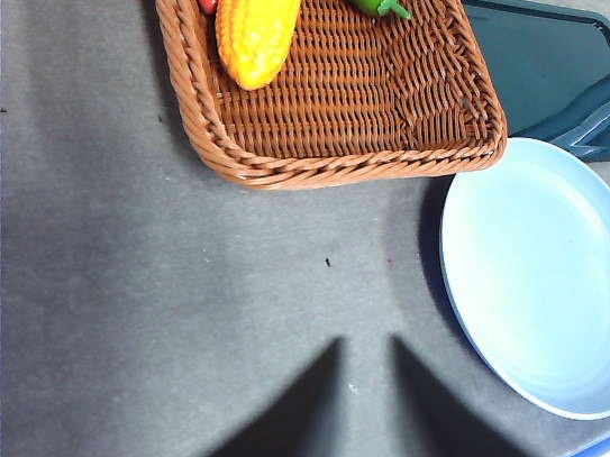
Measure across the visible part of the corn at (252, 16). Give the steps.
Actual size ≈ 4.1 cm
Edge pixels: (218, 10), (293, 25)
Size in the image = √((293 - 218)² + (25 - 10)²) = 76 px
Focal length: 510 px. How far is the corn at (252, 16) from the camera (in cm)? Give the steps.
Distance from the camera = focal length · actual size / size in the image = 510 · 4.1 / 76 = 27.5 cm
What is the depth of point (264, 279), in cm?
28.9
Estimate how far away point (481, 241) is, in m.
0.368
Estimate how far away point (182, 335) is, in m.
0.260
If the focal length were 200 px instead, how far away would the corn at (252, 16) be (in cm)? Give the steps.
Distance from the camera = focal length · actual size / size in the image = 200 · 4.1 / 76 = 10.8 cm
